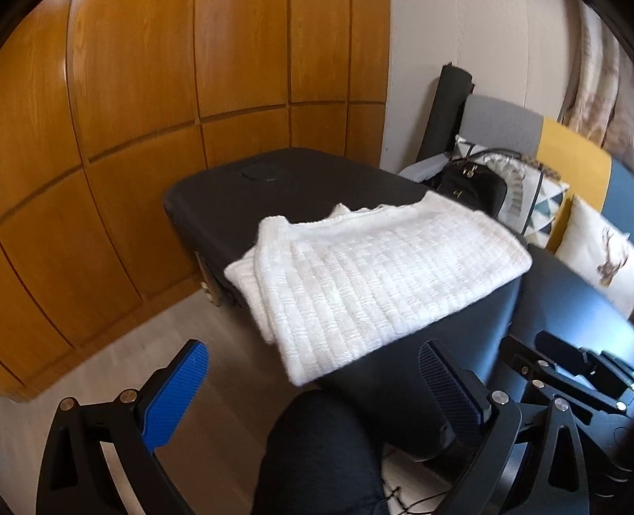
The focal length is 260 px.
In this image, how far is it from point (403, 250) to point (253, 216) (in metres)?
0.31

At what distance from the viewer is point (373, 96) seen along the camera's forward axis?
123.5cm

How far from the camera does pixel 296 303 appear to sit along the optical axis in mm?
288

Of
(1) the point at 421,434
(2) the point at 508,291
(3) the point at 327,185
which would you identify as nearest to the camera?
(1) the point at 421,434

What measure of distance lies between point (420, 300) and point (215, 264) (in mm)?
351

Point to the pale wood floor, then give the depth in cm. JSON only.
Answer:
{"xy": [108, 366], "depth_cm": 66.4}

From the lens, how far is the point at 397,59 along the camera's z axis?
113.5 cm

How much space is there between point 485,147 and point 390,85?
2.565ft

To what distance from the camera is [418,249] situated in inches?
13.94

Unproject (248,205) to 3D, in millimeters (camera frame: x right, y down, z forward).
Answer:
(-150, -115, 544)

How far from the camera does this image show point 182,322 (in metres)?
0.87

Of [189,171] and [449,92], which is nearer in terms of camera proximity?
[189,171]

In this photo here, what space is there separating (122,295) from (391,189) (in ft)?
3.08

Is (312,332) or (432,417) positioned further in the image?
(312,332)

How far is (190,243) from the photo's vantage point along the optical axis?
537 mm

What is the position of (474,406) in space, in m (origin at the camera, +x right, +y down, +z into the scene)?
(0.050, 0.046, 0.059)

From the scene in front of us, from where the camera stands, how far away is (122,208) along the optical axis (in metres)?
0.60

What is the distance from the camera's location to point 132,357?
71.6 cm
